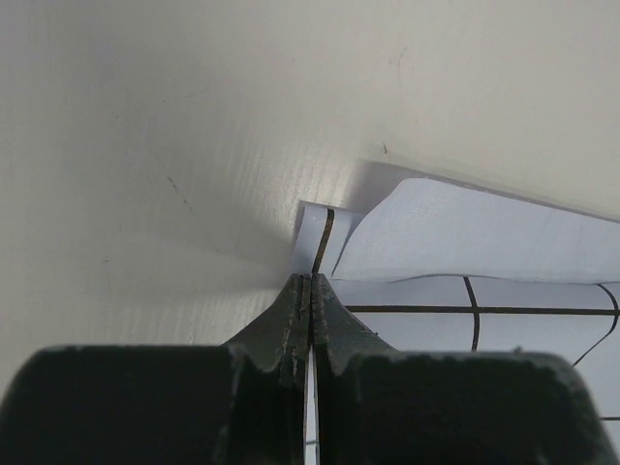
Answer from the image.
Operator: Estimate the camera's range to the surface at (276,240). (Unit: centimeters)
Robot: 15.0 centimeters
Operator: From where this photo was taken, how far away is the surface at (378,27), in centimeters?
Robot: 13.5 centimeters
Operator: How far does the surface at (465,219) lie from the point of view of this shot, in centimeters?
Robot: 16.3 centimeters
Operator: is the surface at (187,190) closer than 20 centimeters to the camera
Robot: yes
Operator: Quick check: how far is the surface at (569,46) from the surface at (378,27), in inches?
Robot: 3.3 inches
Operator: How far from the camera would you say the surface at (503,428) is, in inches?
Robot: 1.1 inches
